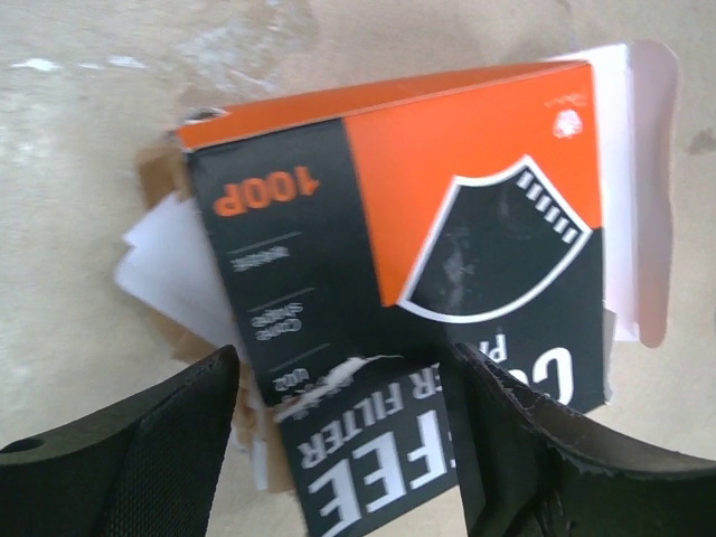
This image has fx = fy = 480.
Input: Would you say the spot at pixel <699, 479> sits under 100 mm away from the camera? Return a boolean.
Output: true
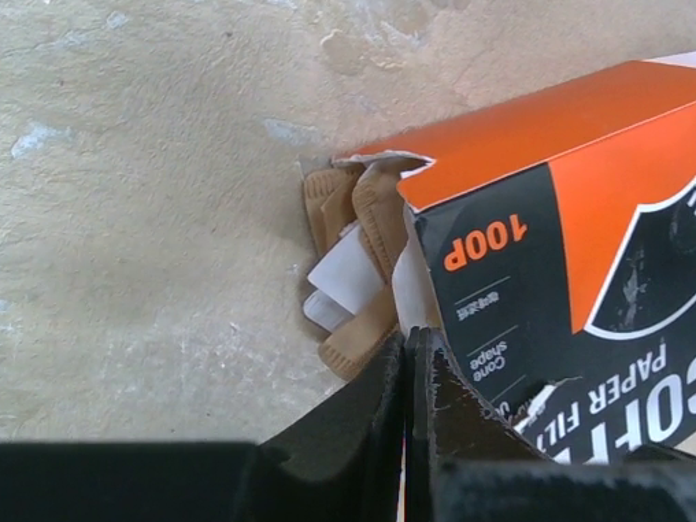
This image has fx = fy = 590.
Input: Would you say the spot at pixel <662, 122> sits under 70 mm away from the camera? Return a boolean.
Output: false
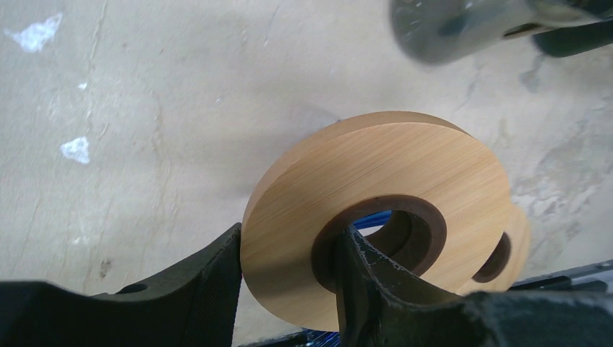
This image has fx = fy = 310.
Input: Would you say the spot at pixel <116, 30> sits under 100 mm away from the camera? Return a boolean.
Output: false
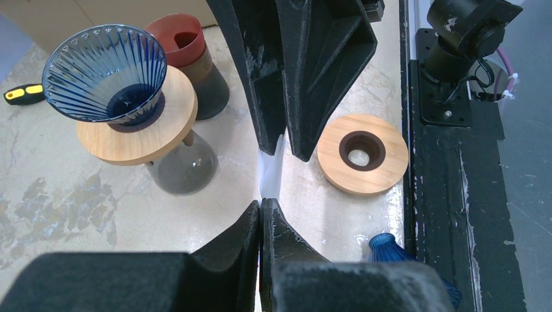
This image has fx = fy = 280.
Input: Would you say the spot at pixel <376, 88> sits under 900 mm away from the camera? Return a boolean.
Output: true
